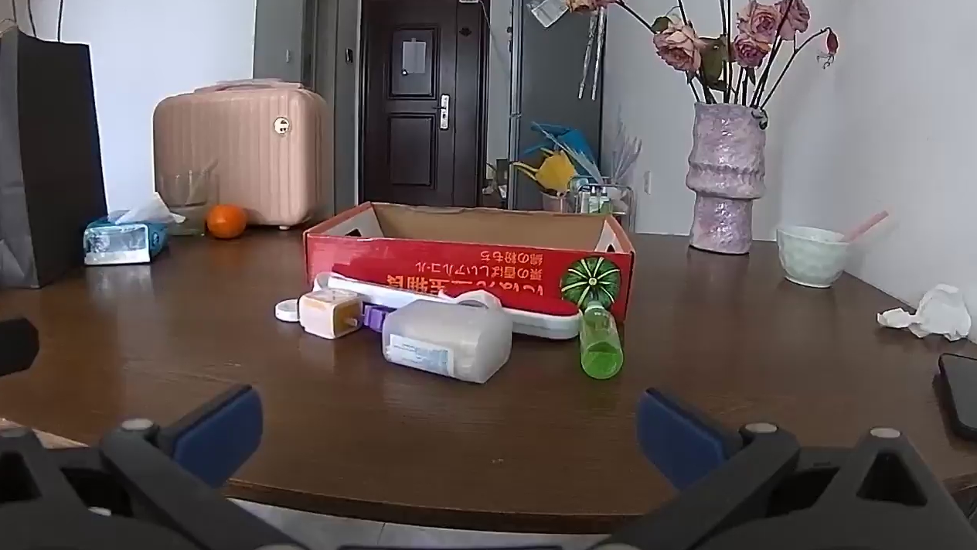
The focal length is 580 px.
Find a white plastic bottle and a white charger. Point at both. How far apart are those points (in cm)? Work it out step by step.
White plastic bottle: pixel (448, 341), depth: about 41.4 cm
White charger: pixel (331, 312), depth: about 48.1 cm
Difference in the image plane: about 10.1 cm
Depth difference = 48.1 - 41.4 = 6.7 cm
Distance = sqrt(difference in the image plane^2 + depth difference^2) = sqrt(10.1^2 + 6.7^2) = 12.1 cm
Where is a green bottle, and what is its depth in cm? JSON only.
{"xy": [601, 343], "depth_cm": 41.7}
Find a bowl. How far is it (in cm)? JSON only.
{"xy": [811, 254], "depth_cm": 65.4}
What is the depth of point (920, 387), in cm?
36.6
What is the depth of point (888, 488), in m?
0.065
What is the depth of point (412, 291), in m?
0.527
